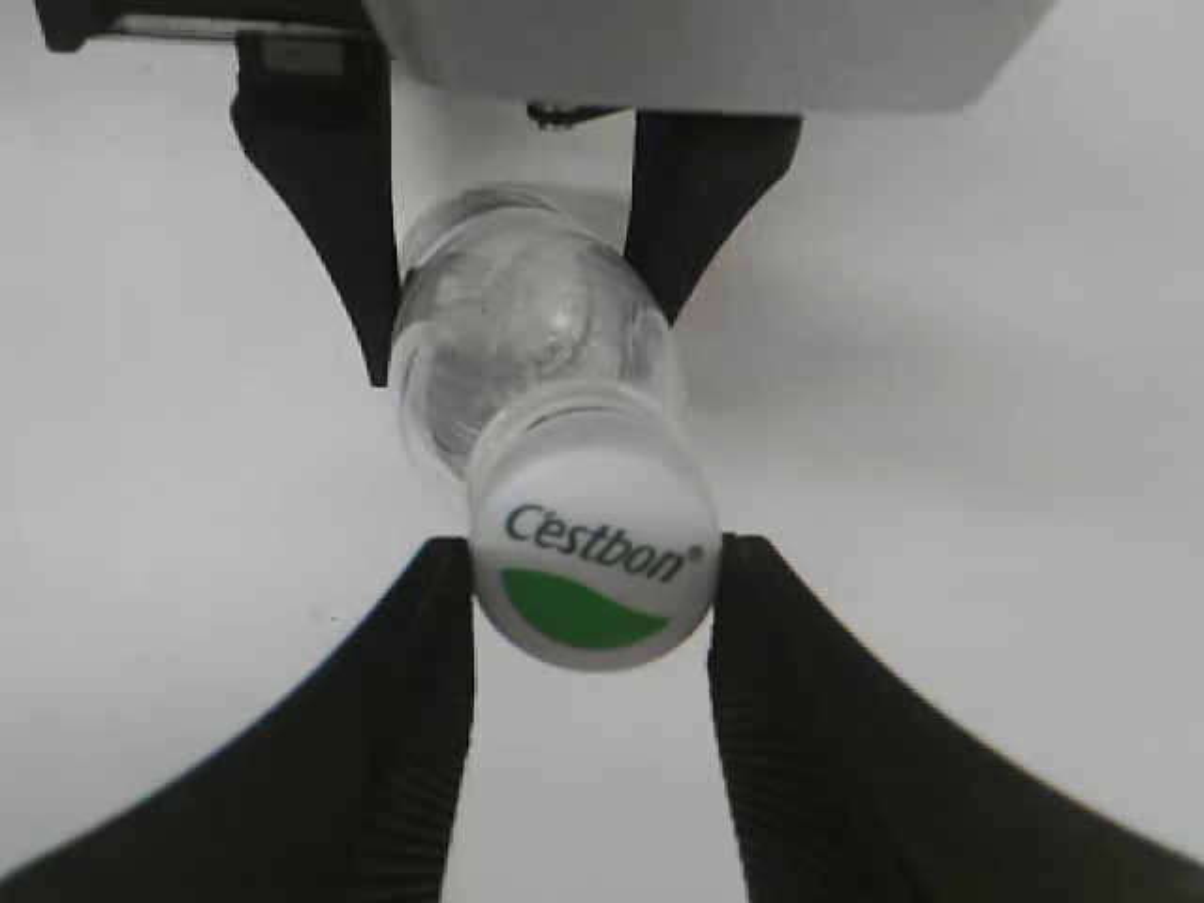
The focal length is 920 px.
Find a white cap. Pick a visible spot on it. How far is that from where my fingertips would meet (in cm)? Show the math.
Where the fingertips would meet: pixel (597, 610), depth ≈ 12.1 cm
White cap: pixel (595, 540), depth ≈ 11.4 cm
Forward = object depth - fingertip depth = 11.4 - 12.1 = -0.7 cm
Right of the fingertips ≈ 0.0 cm
Down from the fingertips ≈ -1.0 cm
Total distance = sqrt(forward^2 + right^2 + down^2) = sqrt((-0.7)^2 + 0.0^2 + (-1.0)^2) = 1.2 cm
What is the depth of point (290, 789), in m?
0.07
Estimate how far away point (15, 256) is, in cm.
25.2
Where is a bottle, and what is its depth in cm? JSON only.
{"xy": [537, 380], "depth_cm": 13.6}
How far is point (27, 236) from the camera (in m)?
0.25
